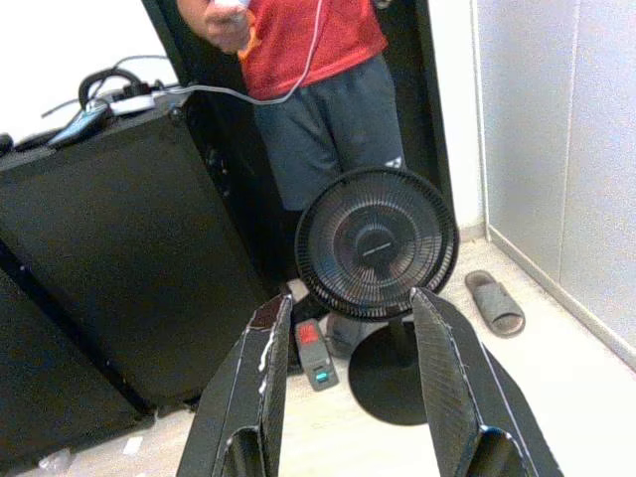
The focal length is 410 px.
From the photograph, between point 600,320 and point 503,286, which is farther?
point 503,286

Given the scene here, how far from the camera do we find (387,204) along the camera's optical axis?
33.55 inches

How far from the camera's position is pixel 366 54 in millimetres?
930

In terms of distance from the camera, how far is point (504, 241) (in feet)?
4.48

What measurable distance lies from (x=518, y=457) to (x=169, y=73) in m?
1.20

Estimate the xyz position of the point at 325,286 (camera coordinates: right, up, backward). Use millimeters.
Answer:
(11, -107, -888)

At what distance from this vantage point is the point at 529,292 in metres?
1.25

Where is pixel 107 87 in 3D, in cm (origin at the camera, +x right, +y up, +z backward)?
(-54.3, 38.3, -103.1)

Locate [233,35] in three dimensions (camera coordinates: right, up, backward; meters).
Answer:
(-0.171, 0.397, -0.792)

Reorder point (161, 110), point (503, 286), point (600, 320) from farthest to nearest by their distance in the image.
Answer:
1. point (503, 286)
2. point (600, 320)
3. point (161, 110)

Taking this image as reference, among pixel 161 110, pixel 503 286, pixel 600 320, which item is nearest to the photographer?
pixel 161 110

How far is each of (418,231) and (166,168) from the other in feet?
1.78

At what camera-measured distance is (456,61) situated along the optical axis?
1200 millimetres

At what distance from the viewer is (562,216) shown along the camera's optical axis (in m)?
1.02

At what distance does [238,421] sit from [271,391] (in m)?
0.01

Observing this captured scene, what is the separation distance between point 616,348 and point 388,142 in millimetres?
750

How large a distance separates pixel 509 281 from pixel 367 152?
0.67 metres

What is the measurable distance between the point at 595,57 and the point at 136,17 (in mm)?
1026

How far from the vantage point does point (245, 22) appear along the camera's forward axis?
789 mm

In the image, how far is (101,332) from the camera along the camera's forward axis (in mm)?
1008

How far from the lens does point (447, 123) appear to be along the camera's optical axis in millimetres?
1295

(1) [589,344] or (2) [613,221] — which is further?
(1) [589,344]
